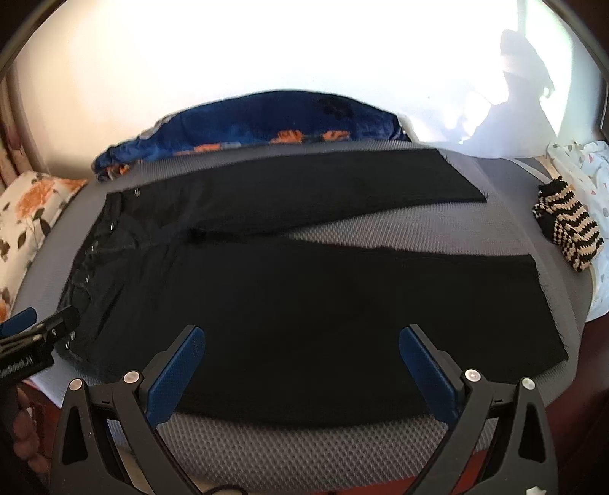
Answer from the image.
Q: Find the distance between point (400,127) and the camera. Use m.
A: approx. 0.46 metres
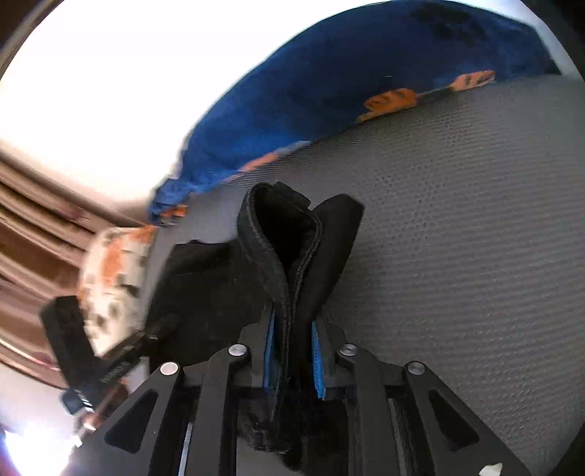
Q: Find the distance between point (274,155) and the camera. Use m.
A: approx. 0.27 metres
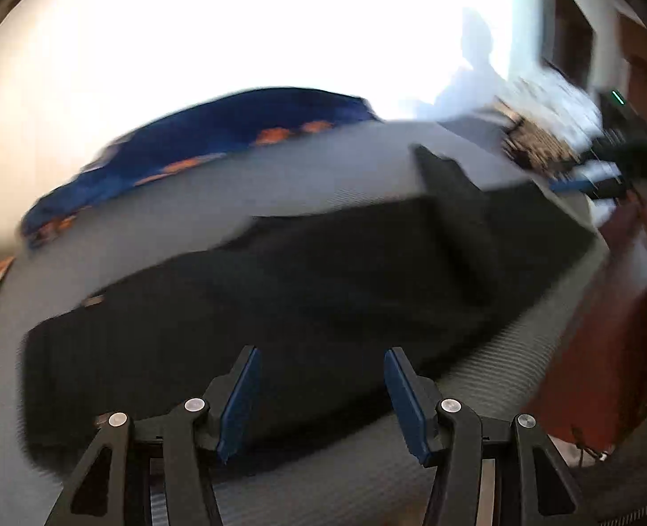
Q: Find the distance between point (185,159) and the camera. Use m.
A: approx. 0.42 metres
